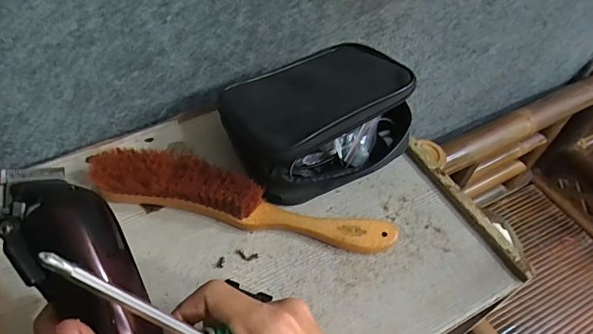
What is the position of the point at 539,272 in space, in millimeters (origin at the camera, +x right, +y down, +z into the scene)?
(591, 256, 1008)

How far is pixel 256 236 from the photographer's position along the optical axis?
1.176 feet

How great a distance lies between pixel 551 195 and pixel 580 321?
33.7 centimetres

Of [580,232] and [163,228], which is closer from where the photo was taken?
[163,228]

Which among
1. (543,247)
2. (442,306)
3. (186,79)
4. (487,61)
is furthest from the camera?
(543,247)

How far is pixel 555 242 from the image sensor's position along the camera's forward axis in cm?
103.2

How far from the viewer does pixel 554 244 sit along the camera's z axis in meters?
1.028

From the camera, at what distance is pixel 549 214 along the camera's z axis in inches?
42.91

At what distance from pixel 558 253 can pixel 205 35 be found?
1001mm

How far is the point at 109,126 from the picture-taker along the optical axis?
1.461 ft

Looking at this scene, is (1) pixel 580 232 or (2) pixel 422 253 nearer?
(2) pixel 422 253

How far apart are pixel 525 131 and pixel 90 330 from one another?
853 millimetres

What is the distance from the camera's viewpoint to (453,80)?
2.419ft

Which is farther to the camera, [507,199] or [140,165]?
[507,199]

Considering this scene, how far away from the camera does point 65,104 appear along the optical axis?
15.86 inches

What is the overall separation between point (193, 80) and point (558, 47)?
78.2 cm

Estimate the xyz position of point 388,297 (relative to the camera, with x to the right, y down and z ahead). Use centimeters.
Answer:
(7.3, 10.3, 32.8)

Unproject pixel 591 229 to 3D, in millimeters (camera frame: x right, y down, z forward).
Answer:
(749, 159, 1053)

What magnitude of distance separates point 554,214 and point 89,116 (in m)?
1.128

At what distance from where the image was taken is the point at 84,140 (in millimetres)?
441

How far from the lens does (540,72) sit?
89.0 cm

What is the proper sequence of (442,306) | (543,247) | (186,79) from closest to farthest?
(442,306)
(186,79)
(543,247)

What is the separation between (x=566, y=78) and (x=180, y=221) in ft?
3.235
